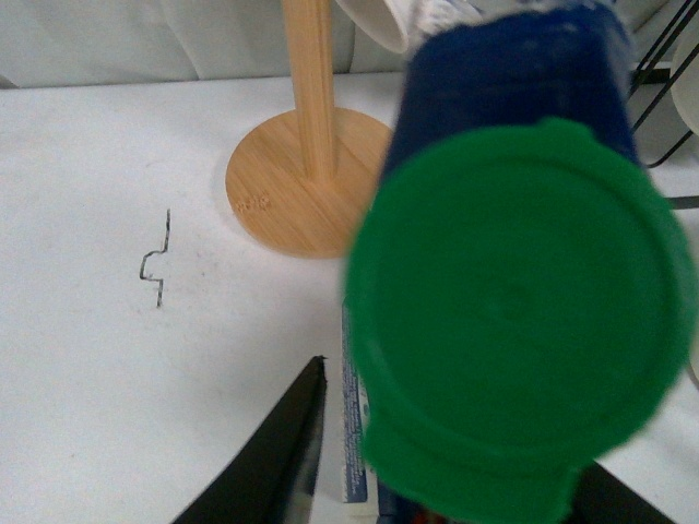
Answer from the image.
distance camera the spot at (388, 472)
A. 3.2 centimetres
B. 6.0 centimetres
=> B
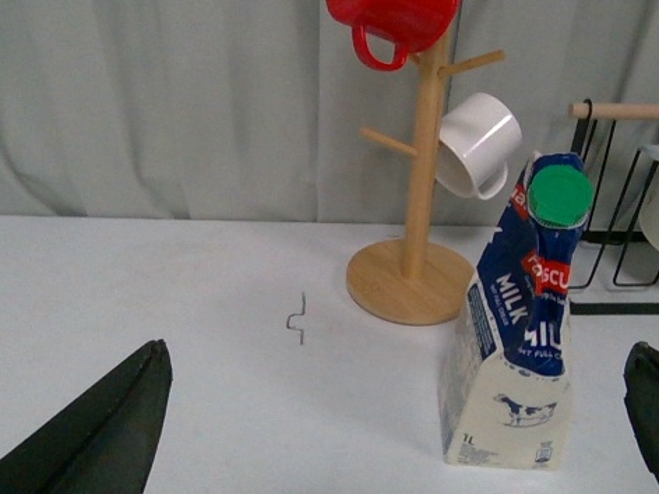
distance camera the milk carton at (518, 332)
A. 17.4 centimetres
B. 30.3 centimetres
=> B
